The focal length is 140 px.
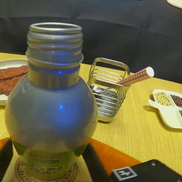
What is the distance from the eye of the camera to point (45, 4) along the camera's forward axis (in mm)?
431

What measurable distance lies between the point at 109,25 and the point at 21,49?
1.340 ft

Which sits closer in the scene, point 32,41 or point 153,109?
point 32,41

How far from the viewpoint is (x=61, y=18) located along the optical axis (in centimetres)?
46.8

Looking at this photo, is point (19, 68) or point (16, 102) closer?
point (16, 102)

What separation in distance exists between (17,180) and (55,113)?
0.488 ft

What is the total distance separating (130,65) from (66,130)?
0.546m

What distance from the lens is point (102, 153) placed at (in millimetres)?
115

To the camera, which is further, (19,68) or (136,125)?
(19,68)

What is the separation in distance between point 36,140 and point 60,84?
1.58 inches

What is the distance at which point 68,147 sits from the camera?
0.080 meters

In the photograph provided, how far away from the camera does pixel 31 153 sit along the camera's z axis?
7.9 centimetres

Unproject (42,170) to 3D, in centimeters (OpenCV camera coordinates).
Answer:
(-3.7, 8.3, 10.0)

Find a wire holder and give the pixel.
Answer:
[109, 91]

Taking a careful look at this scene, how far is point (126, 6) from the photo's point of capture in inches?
16.74

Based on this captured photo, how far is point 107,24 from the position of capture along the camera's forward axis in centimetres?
47.5

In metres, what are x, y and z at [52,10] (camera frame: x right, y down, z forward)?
(-0.126, -0.364, 0.449)

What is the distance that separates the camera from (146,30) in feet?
1.554
